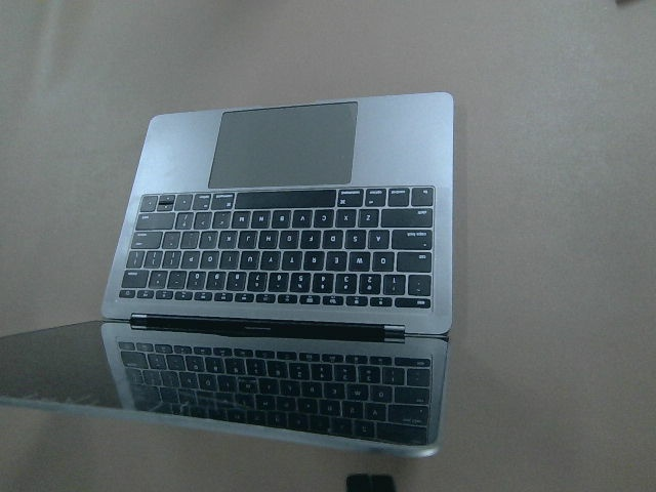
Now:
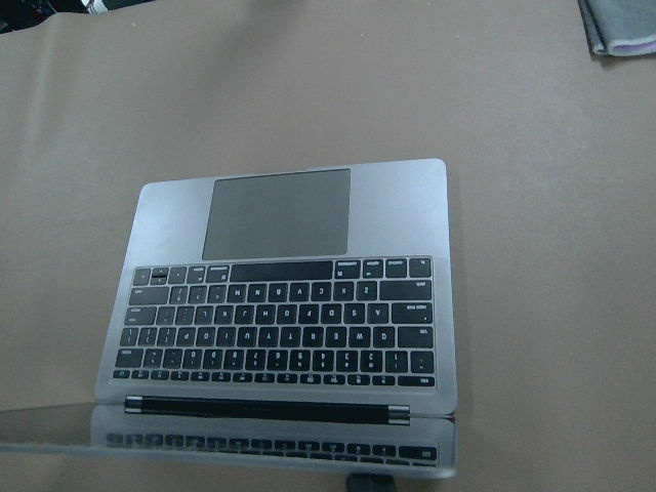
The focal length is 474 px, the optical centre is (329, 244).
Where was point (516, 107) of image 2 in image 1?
[527, 43]
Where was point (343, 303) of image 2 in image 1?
[345, 230]
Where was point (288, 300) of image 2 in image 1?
[291, 227]
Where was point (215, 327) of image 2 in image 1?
[219, 251]
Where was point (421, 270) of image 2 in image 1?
[423, 199]
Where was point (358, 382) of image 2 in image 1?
[356, 303]
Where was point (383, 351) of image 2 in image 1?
[382, 274]
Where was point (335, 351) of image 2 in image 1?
[335, 274]
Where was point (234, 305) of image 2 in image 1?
[238, 231]
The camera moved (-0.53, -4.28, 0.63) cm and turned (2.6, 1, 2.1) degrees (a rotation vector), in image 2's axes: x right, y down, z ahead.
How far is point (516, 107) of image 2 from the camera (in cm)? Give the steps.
In image 1: (527, 43)
Lens distortion: small
Without the rotation = (527, 43) rotated by (-2.6, -1, -2.1) degrees = (507, 62)
Parallax in y = 62 - 107 = -45 px
Pixels from centre = 62 - 244 = -182 px
Depth = (focal length × move down - pixels from centre × move ahead) / parallax = (474 × (-4.28) - (-182) × 0.63) / (-45) = (-2028.72 - (-114.66)) / (-45) = -1914.06 / (-45) = 42.5 cm
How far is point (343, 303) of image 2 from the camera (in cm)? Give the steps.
In image 1: (345, 230)
Lens distortion: small
Without the rotation = (345, 230) rotated by (-2.6, -1, -2.1) degrees = (337, 251)
Parallax in y = 251 - 303 = -52 px
Pixels from centre = 251 - 244 = 7 px
Depth = (focal length × move down - pixels from centre × move ahead) / parallax = (474 × (-4.28) - 7 × 0.63) / (-52) = (-2028.72 - 4.41) / (-52) = -2033.13 / (-52) = 39.1 cm
